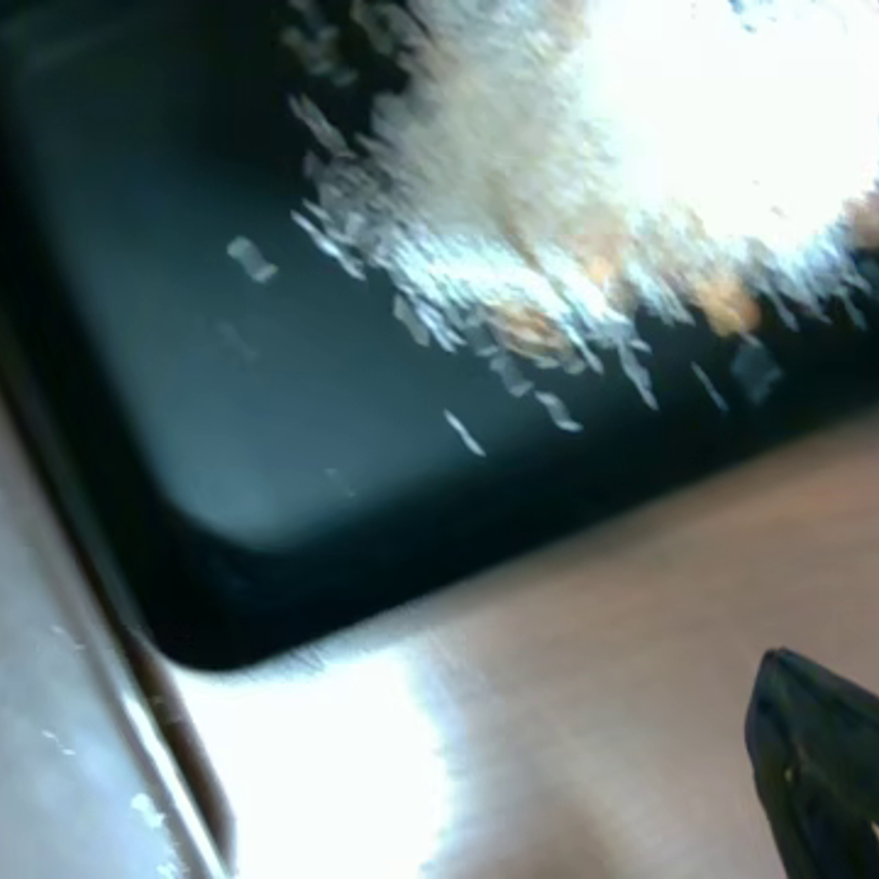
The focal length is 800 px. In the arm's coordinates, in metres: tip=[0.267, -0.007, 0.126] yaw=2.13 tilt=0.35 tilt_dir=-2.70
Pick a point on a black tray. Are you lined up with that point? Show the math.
Black tray: at (282, 499)
Spot straight below the gripper: (323, 518)
Offset right in the image ≈ -0.012 m
Offset up in the image ≈ 0.007 m
Image right, in the arm's axes = (cos(yaw), sin(yaw)) = (cos(2.13), sin(2.13)) = (-0.531, 0.848)
Image up, in the arm's axes = (-sin(yaw), cos(yaw)) = (-0.848, -0.531)
Move = offset right × image right + offset up × image up = -0.012 × (-0.531, 0.848) + 0.007 × (-0.848, -0.531) = (0.000, -0.014) m
Target = tip + move = (0.267, -0.007) + (0.000, -0.014) = (0.267, -0.021) m
Length of the move = √(0.000² + (-0.014)²) = 0.014 m
Lined up (within 0.02 m)? 0.014 < 0.02, so yes
